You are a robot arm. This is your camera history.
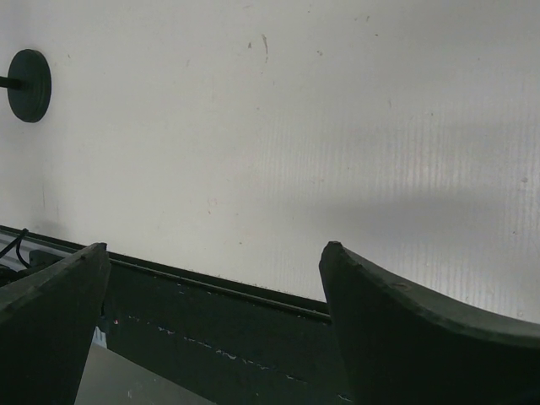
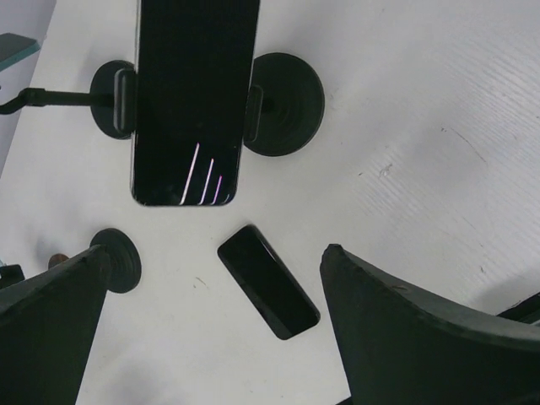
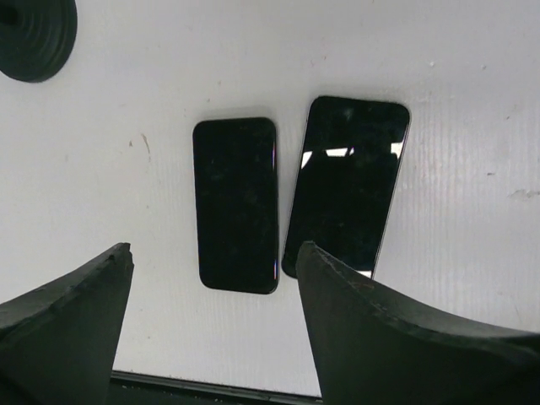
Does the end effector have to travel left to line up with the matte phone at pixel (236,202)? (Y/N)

N

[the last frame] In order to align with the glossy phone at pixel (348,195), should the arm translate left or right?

I'm going with right.

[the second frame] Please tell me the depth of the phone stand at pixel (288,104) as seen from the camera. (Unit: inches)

About 15 in.

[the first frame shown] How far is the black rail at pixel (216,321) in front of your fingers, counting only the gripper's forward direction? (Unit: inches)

Around 3 in to go.

